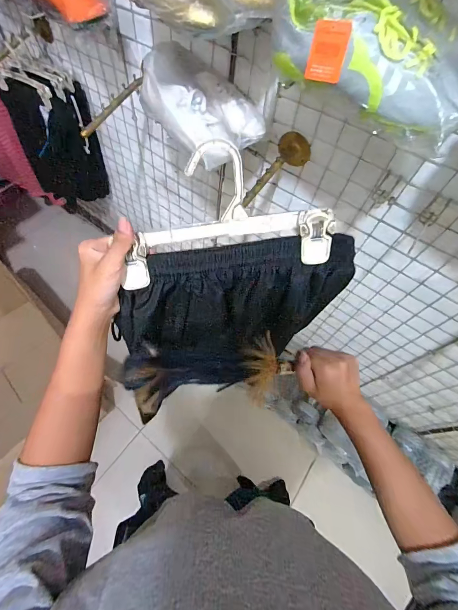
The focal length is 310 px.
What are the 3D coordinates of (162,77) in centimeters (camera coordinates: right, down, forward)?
(-12.3, -42.1, 50.4)

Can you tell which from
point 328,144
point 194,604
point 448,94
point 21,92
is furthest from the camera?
point 21,92

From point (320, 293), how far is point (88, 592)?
347 mm

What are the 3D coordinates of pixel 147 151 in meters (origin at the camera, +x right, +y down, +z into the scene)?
(-0.269, -0.511, 0.931)

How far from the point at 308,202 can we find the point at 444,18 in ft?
1.352

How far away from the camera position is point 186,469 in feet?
4.142

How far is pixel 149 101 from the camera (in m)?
0.529

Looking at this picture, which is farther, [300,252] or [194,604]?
[300,252]

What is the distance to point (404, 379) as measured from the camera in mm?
1021

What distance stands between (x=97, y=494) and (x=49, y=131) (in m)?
1.247

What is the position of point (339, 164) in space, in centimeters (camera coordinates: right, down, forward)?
(22.1, -29.0, 59.5)

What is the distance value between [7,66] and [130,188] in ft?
1.682

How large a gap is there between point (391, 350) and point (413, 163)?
0.593 m

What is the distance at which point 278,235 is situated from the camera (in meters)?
0.339

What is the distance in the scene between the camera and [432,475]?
117.7 cm

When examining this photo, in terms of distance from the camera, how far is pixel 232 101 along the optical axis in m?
0.532

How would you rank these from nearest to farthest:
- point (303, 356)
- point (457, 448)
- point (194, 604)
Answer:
point (194, 604) → point (303, 356) → point (457, 448)

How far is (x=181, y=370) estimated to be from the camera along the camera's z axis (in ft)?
1.382

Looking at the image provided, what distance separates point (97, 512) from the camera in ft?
3.681

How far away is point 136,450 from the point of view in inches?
48.07

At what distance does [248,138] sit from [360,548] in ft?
4.369

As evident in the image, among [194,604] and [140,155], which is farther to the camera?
[140,155]

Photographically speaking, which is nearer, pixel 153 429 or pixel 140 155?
pixel 140 155
